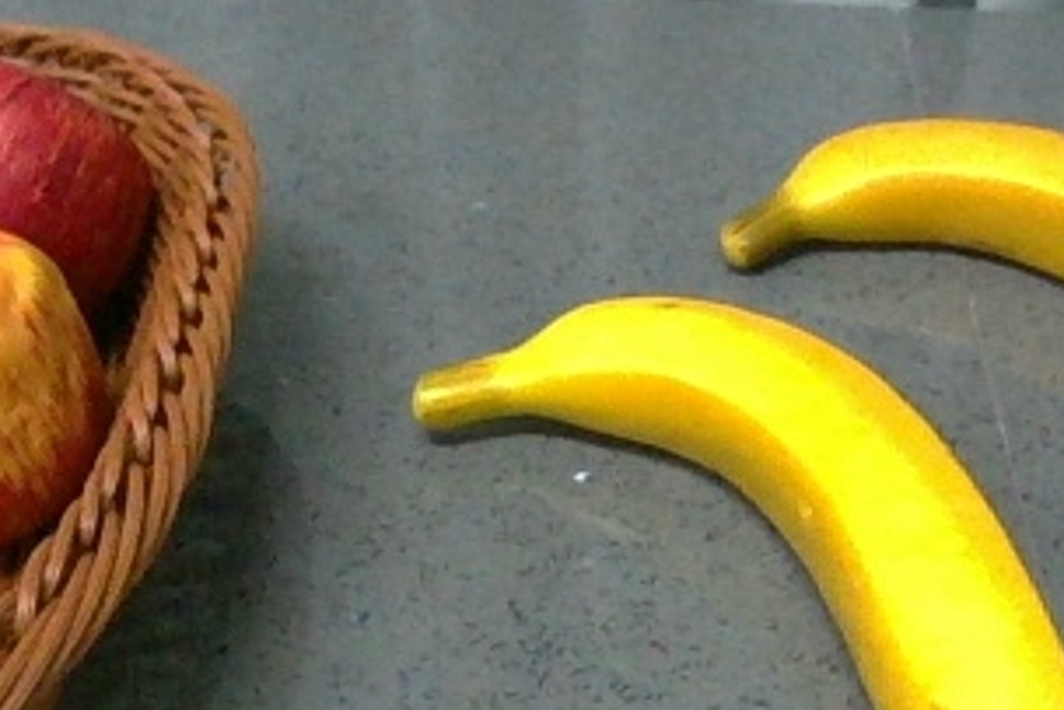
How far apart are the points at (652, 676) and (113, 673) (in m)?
0.117
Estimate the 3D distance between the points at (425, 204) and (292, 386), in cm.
10.9
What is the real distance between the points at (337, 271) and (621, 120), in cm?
14.6
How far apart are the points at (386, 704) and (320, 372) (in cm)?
12.4
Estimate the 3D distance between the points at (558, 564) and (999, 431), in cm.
12.8
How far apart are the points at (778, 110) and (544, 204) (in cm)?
11.7
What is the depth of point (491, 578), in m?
0.320
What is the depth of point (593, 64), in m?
0.571
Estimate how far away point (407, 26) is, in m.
0.612
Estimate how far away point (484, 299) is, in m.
0.421
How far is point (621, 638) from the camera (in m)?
0.304
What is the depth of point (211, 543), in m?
0.331
